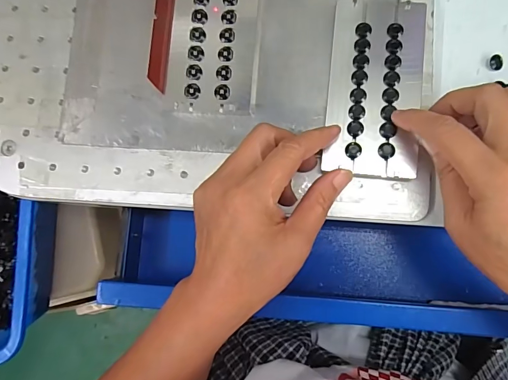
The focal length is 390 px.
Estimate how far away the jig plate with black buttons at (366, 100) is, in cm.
26.7
